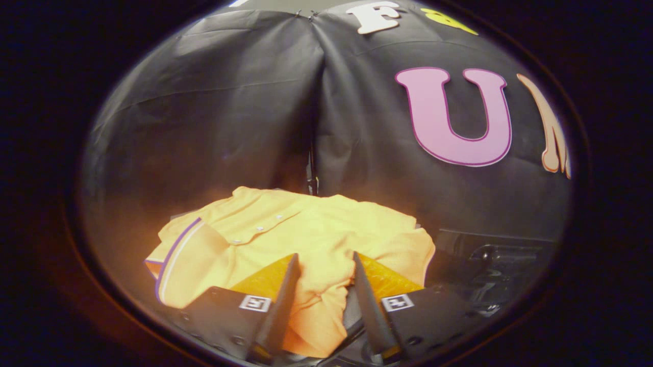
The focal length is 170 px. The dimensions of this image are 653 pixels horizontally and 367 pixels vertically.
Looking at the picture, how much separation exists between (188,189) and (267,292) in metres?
0.45

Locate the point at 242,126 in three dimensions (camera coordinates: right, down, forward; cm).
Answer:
(-24.1, -20.0, 38.2)

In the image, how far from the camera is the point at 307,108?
0.45m

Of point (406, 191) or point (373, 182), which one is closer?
point (406, 191)

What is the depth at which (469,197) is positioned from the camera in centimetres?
30.8

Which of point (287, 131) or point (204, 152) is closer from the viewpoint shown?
point (204, 152)

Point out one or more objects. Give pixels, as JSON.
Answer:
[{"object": "yellow shirt", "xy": [306, 229]}]

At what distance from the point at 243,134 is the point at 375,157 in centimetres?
38.7

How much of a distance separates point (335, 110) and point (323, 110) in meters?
0.04

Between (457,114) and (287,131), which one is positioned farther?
(287,131)

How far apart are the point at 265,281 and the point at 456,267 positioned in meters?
0.54

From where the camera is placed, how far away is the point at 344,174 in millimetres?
529

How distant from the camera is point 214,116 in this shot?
32.9 centimetres

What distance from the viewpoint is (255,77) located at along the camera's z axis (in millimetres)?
345

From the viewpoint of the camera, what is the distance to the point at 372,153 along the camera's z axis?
47.6cm

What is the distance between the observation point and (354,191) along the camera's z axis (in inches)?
21.52

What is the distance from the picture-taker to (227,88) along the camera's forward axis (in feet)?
1.04

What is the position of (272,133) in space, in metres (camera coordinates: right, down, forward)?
(-0.165, -0.185, 0.428)
